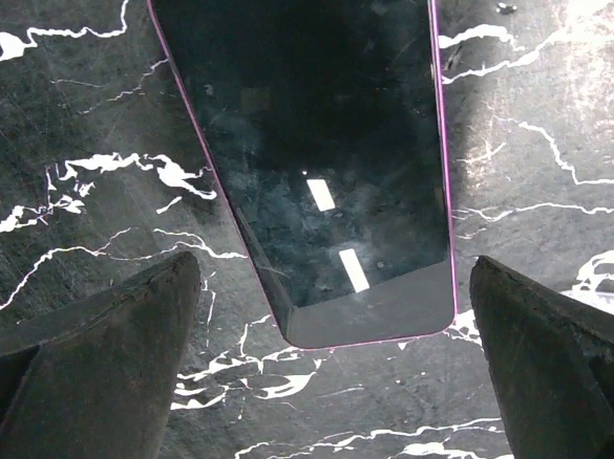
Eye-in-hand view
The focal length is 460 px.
Question: How far must I translate sideways so my jaws align with the phone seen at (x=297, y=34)? Reply in plain English.
Answer: The side offset from the fingertips to the phone works out to 9 millimeters left.

Question: I'd like the distance from the camera to the phone. Reply in plain English.
Answer: The camera sees the phone at a depth of 117 millimeters.

